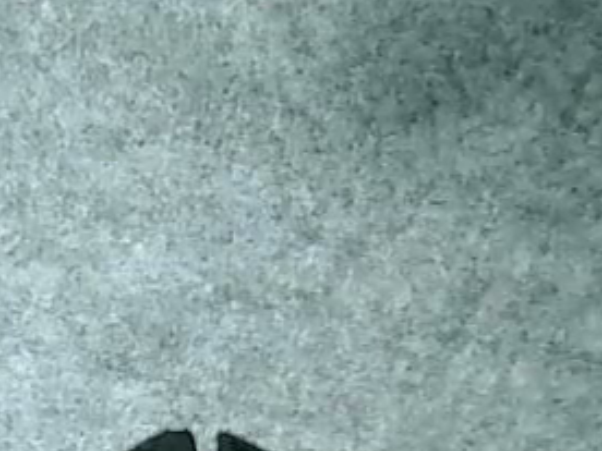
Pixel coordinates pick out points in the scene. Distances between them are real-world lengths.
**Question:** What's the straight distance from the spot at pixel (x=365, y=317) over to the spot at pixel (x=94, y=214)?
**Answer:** 2.3 inches

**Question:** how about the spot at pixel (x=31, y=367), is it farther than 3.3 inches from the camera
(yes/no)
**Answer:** yes

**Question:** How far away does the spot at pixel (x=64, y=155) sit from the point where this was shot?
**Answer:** 7.5 inches

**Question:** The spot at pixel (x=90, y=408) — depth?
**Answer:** 8.3 inches

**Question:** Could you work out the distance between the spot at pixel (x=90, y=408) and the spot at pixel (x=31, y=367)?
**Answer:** 0.6 inches

